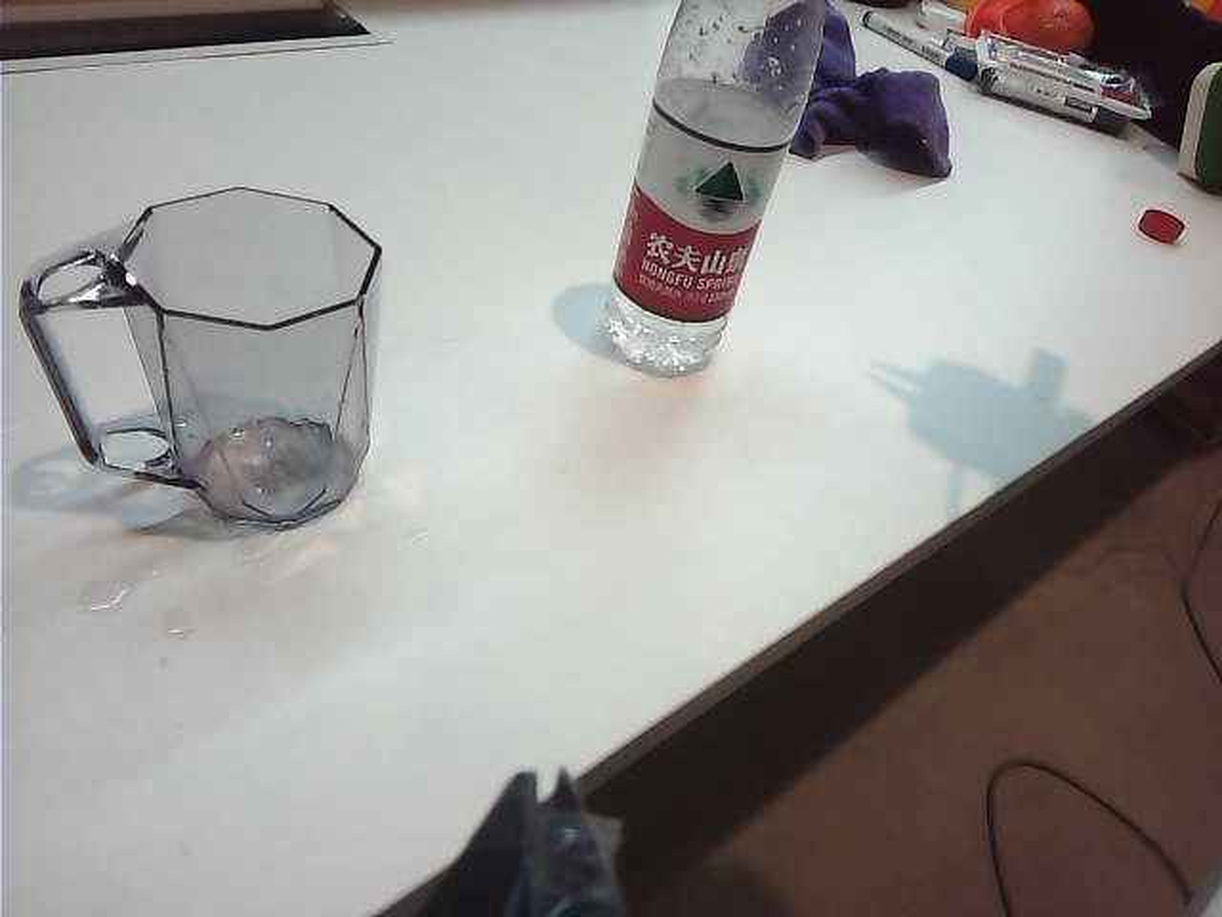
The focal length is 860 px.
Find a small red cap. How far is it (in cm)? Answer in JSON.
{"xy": [1159, 228], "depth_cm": 69.6}
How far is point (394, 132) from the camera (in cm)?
57.1
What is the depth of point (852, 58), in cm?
77.9
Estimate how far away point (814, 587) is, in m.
0.368
